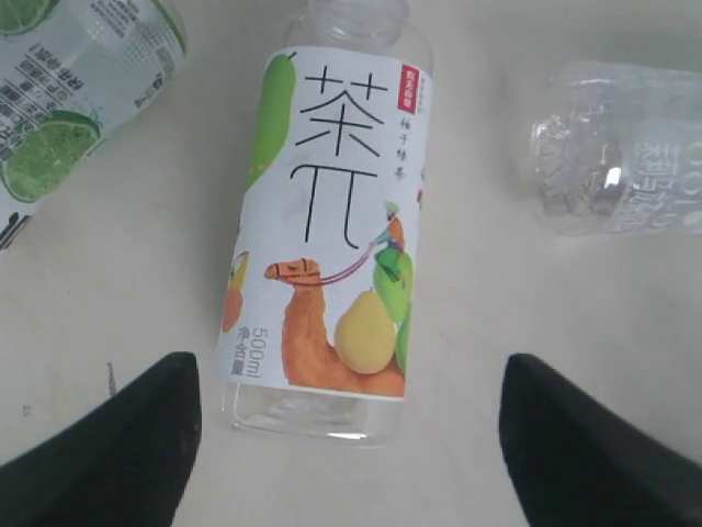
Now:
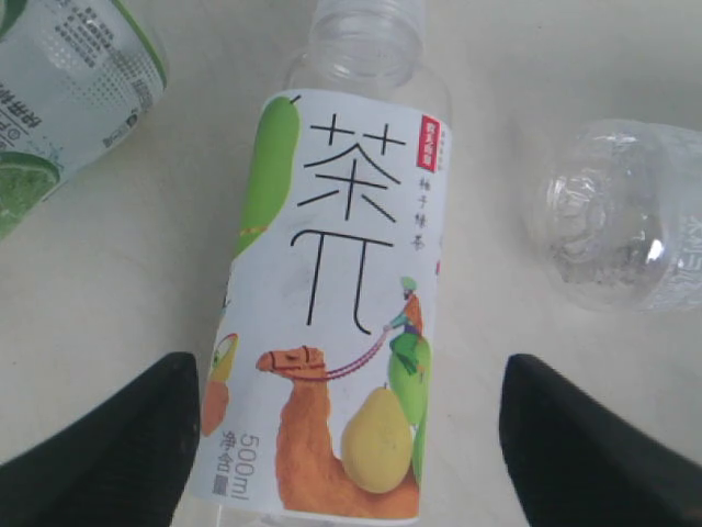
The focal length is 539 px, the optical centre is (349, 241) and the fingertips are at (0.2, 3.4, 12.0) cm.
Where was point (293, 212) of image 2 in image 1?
[292, 150]
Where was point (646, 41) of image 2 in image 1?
out of view
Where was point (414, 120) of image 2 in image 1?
[395, 68]
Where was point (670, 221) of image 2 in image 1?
[628, 148]
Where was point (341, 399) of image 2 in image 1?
[334, 300]
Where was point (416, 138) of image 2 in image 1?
[397, 85]
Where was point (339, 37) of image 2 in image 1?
[335, 2]
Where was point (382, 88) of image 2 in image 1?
[375, 46]
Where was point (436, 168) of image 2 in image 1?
[415, 110]
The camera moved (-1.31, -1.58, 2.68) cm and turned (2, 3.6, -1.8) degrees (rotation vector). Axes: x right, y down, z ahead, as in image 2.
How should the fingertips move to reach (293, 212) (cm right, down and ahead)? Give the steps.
Same point in image 1: (292, 150)
Lens distortion: small
Corrected for the turn = (292, 150) rotated by (-2, -3.6, 1.8) degrees = (260, 166)
Shift in y = 166 - 212 = -46 px
Pixels from centre = 166 - 241 = -75 px
Depth = (focal length * move down - pixels from centre * move ahead) / shift = (539 * (-1.58) - (-75) * 2.68) / (-46) = (-851.62 - (-201)) / (-46) = -650.62 / (-46) = 14.1 cm
Right of the camera = (x - centre x) * depth / focal length = (293 - 349) * 14.1 / 539 = -1.5 cm
Down from the camera = (y - centre y) * depth / focal length = (212 - 241) * 14.1 / 539 = -0.8 cm
Offset = (right, down, depth) - fingertips = (-1.5, -0.8, 14.1) - (0.2, 3.4, 12.0) = (-1.7, -4.2, 2.1) cm
Would the fingertips close on that exact spot? no
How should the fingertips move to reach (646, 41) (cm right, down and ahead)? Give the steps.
Same point in image 1: out of view, so can't triangulate
Depth by eye ~ 25.8 cm
Right of the camera = (x - centre x) * depth / focal length = (646 - 349) * 25.8 / 539 = 14.2 cm
Down from the camera = (y - centre y) * depth / focal length = (41 - 241) * 25.8 / 539 = -9.6 cm
Offset = (right, down, depth) - fingertips = (14.2, -9.6, 25.8) - (0.2, 3.4, 12.0) = (14.0, -13.0, 13.8) cm
Would the fingertips close on that exact spot? no
